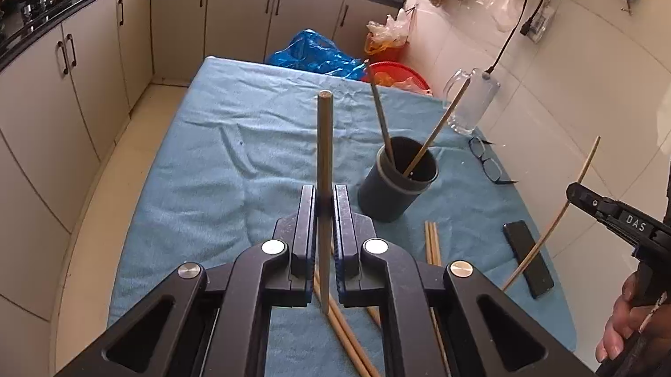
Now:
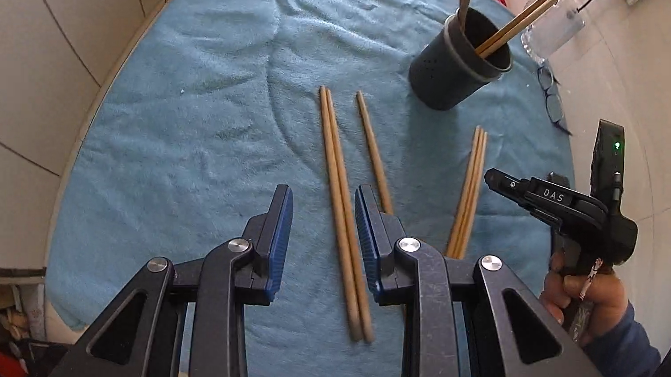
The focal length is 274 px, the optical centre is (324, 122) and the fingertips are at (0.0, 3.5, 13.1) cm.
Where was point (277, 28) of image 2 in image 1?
[244, 193]
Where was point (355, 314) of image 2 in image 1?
out of view
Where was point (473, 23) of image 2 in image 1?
[399, 147]
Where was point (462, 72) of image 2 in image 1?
[398, 193]
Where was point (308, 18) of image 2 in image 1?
[266, 178]
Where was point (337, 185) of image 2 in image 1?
[327, 305]
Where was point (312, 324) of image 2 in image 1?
out of view
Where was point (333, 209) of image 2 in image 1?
[331, 323]
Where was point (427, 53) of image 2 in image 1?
[368, 184]
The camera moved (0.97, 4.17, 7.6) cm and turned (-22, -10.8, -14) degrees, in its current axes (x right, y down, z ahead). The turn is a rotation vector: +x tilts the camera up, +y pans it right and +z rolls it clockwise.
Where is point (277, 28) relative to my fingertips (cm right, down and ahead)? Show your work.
Same point in image 1: (244, 193)
Lens distortion: too large to triangulate
Depth by eye ≈ 28.8 cm
Right of the camera ≈ -5.2 cm
Down from the camera ≈ -10.5 cm
Offset = (right, down, depth) - fingertips = (-5.2, -10.5, 28.8) - (0.0, 3.5, 13.1) = (-5.2, -14.0, 15.7) cm
Would the fingertips close on that exact spot? no
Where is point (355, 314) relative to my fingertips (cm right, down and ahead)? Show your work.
Same point in image 1: out of view, so can't triangulate
Depth by eye ≈ 18.3 cm
Right of the camera ≈ 2.5 cm
Down from the camera ≈ 15.7 cm
Offset = (right, down, depth) - fingertips = (2.5, 15.7, 18.3) - (0.0, 3.5, 13.1) = (2.5, 12.2, 5.2) cm
Would the fingertips close on that exact spot? no
